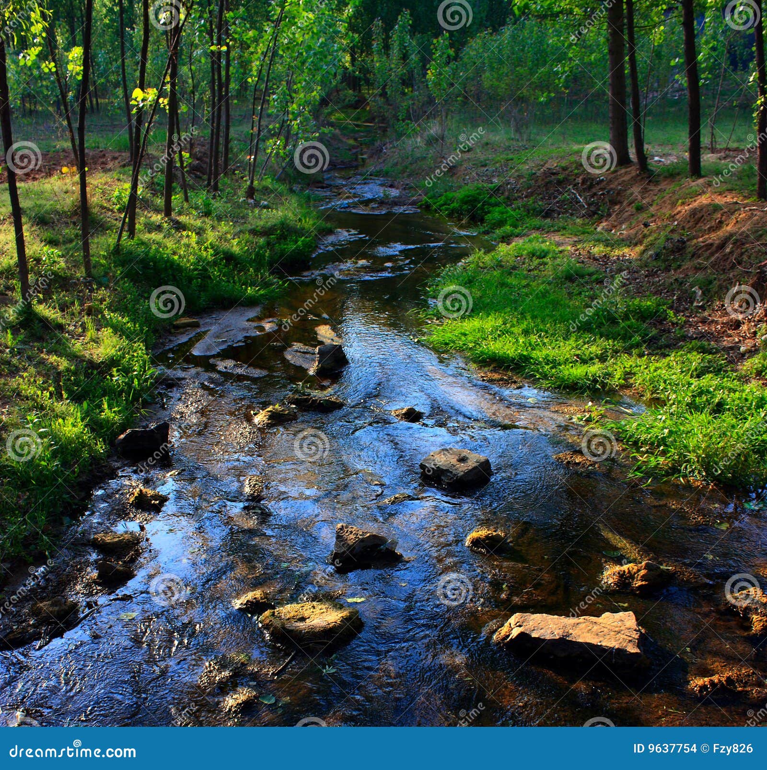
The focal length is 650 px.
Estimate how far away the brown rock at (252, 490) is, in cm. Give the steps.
Opposite edges: (253, 475), (253, 502)
True span ~ 30.7 cm
Span in pixels = 502 - 475 = 27 px
Distance from the camera = focal length * true span / span in pixels = 650 * 30.7 / 27 = 739.1 cm
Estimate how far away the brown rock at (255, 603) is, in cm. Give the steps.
Opposite edges: (233, 607), (270, 594)
True span ~ 33.2 cm
Span in pixels = sqrt((270 - 233)**2 + (607 - 594)**2) = 39 px
Distance from the camera = focal length * true span / span in pixels = 650 * 33.2 / 39 = 553.3 cm
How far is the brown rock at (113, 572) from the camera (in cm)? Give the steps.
Opposite edges: (97, 572), (133, 572)
True span ~ 33.6 cm
Span in pixels = 133 - 97 = 36 px
Distance from the camera = focal length * true span / span in pixels = 650 * 33.6 / 36 = 606.7 cm
